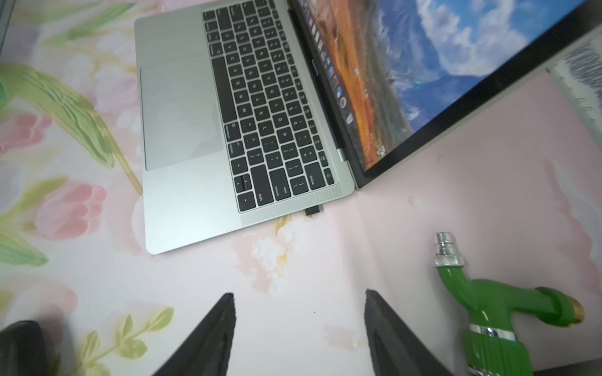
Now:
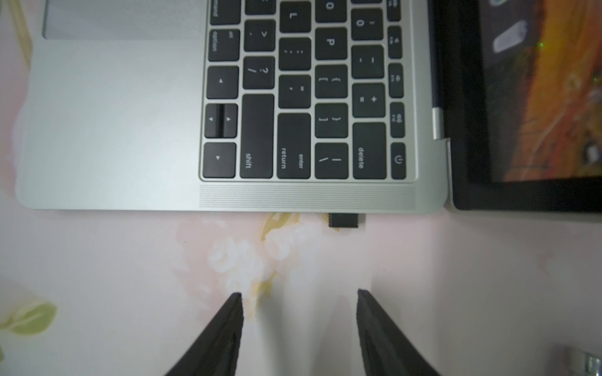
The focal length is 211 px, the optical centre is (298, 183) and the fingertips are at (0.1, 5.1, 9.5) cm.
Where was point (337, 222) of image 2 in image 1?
[309, 212]
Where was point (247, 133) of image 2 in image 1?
[256, 184]
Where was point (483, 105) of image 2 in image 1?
[352, 144]
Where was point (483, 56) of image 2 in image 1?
[346, 126]
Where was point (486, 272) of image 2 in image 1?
[387, 214]
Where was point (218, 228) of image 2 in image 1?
[252, 236]
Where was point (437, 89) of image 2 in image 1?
[336, 141]
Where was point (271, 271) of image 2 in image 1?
[285, 249]
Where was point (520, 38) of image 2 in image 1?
[352, 119]
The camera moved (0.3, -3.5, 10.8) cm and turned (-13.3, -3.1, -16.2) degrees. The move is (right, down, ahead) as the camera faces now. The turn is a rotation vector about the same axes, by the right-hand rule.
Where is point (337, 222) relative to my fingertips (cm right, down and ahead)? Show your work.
In image 1: (309, 212)
Lens distortion: small
Corrected for the turn = (309, 212) rotated by (13.3, 3.1, 16.2) degrees = (319, 167)
Parallax in y = 167 - 222 = -55 px
Pixels from centre = 167 - 183 = -16 px
Depth = (focal length × move down - pixels from centre × move ahead) / parallax = (211 × (-3.5) - (-16) × 10.8) / (-55) = (-738.5 - (-172.8)) / (-55) = -565.7 / (-55) = 10.3 cm
Right of the camera = (x - centre x) × depth / focal length = (337 - 298) × 10.3 / 211 = 1.9 cm
Down from the camera = (y - centre y) × depth / focal length = (222 - 183) × 10.3 / 211 = 1.9 cm
From the fingertips = (right, down, depth) - fingertips = (1.9, 1.9, 10.3) - (0.1, 5.1, 9.5) = (1.8, -3.2, 0.8) cm
Between the fingers? no
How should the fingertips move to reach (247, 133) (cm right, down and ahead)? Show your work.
In image 1: (256, 184)
Lens distortion: small
Corrected for the turn = (256, 184) rotated by (13.3, 3.1, 16.2) degrees = (275, 124)
Parallax in x = 275 - 247 = 28 px
Pixels from centre = 275 - 298 = -23 px
Depth = (focal length × move right - pixels from centre × move ahead) / parallax = (211 × 0.3 - (-23) × 10.8) / 28 = (63.3 - (-248.4)) / 28 = 311.7 / 28 = 11.1 cm
Right of the camera ≈ -2.6 cm
Down from the camera ≈ -2.5 cm
From the fingertips = (right, down, depth) - fingertips = (-2.6, -2.5, 11.1) - (0.1, 5.1, 9.5) = (-2.7, -7.6, 1.6) cm
Between the fingers? no
